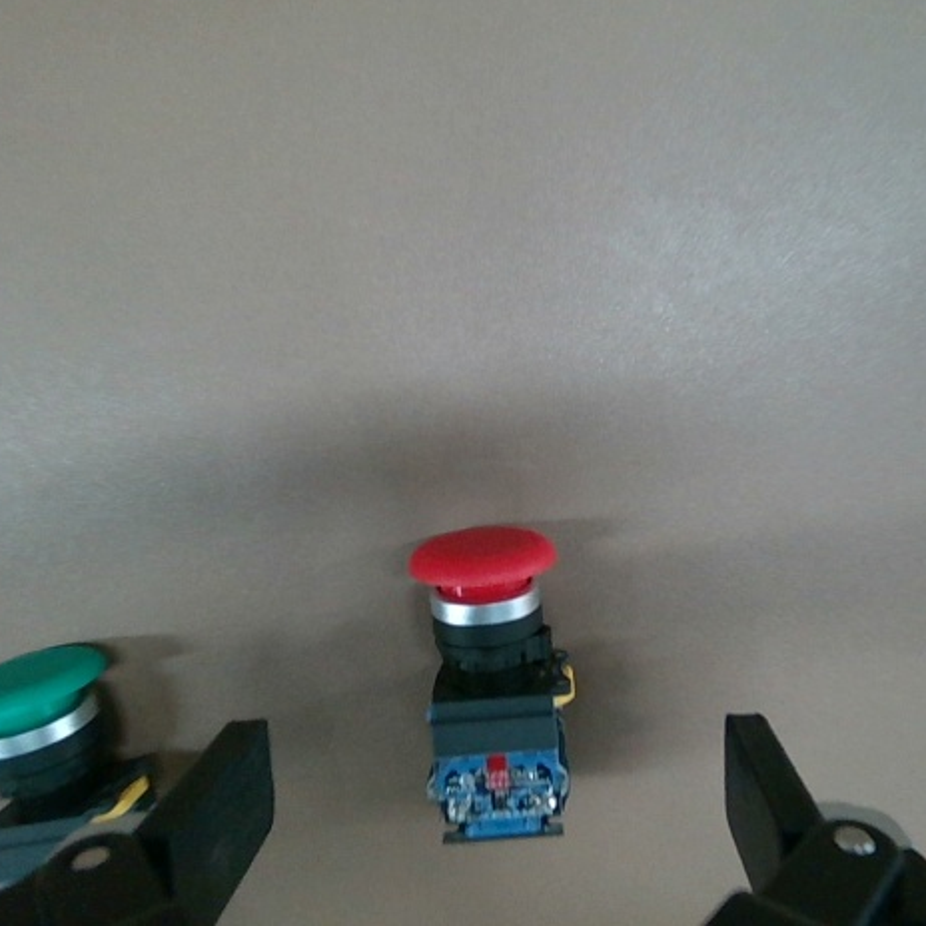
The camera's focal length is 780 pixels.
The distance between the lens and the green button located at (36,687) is 20.3 centimeters.
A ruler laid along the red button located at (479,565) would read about 3.7 centimeters.
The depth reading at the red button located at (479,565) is 19.5 centimeters.
